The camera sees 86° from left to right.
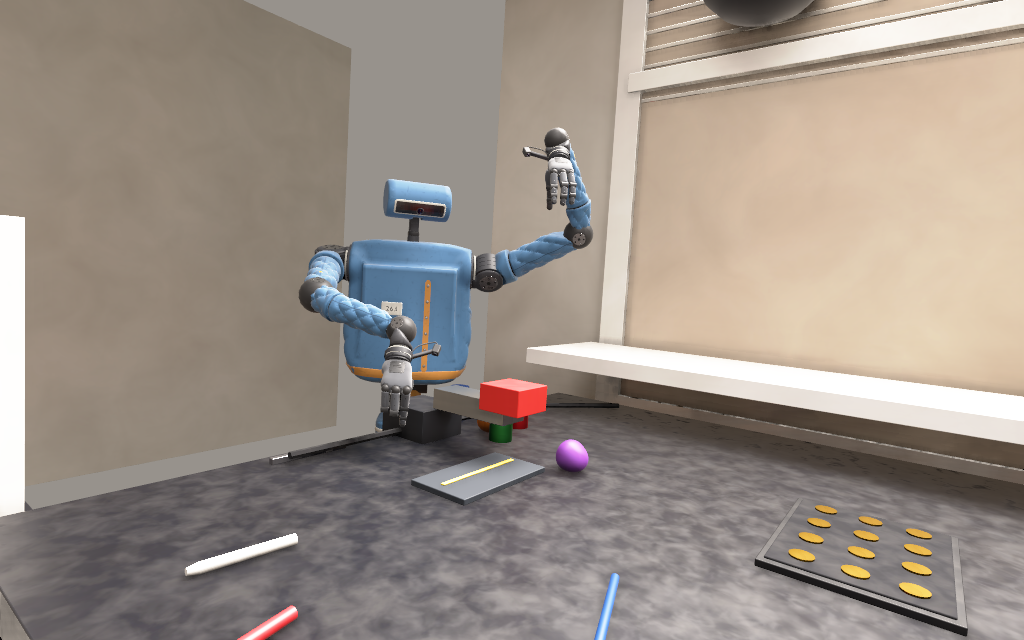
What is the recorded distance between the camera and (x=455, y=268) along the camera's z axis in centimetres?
177.3

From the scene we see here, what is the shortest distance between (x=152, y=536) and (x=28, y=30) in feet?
10.030

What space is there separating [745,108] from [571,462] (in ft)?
4.650

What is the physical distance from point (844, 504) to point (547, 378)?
56.97 inches

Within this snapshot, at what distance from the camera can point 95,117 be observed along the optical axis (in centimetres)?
286.9

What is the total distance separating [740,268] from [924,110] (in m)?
0.664

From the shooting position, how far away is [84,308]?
290.3cm

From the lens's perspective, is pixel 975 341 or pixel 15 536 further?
pixel 975 341

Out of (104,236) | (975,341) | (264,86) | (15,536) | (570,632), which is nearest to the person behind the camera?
(570,632)

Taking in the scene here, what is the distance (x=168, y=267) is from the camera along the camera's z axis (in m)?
3.203

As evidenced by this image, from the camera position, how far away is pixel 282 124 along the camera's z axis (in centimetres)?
367.1

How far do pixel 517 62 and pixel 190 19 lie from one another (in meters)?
2.057

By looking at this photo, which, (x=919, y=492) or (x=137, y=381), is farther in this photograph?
(x=137, y=381)

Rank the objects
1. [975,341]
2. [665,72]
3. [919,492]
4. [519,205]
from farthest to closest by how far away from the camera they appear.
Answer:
[519,205], [665,72], [975,341], [919,492]

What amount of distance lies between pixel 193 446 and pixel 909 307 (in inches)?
145.21

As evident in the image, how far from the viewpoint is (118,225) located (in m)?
2.990

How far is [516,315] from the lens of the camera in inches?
100.86

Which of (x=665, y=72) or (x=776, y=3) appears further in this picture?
(x=665, y=72)

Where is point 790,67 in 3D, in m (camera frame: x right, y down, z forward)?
(0.909, -0.824, 1.803)

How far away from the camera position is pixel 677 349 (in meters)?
2.047

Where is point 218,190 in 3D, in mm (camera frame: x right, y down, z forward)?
(-1798, -793, 3385)

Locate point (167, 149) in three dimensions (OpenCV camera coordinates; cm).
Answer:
(-196.0, -97.0, 314.5)

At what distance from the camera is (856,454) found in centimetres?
149.0
